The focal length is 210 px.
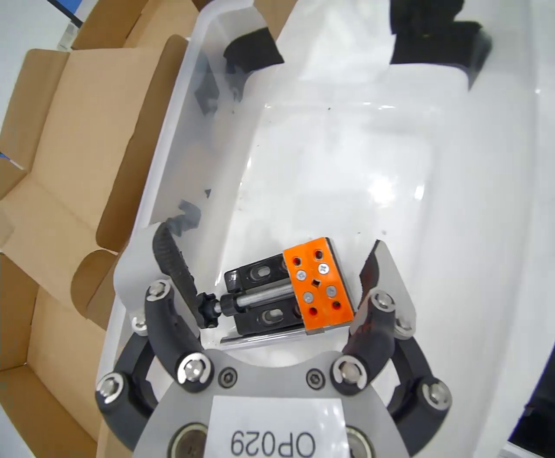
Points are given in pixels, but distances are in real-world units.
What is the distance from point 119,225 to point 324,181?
0.584 ft

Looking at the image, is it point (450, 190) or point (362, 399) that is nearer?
point (362, 399)

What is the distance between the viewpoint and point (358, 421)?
0.051m

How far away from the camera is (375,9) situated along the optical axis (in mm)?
202

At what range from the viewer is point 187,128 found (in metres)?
0.158

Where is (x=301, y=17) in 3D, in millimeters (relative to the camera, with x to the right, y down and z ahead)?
(40, -252, 227)

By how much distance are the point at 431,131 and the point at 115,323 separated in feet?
0.968

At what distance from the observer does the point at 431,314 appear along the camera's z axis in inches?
6.16

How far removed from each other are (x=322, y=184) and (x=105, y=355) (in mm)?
222

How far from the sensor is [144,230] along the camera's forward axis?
0.106 meters

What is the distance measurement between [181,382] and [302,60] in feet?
0.954

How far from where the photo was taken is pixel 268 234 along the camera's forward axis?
207 millimetres

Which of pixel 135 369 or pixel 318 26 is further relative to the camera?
pixel 318 26

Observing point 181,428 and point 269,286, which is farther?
point 269,286

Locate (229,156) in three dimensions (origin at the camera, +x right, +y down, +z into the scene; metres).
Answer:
(-0.039, -0.078, 0.212)

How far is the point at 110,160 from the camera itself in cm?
22.0

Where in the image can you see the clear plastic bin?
(455,172)

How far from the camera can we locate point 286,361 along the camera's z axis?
0.611 feet
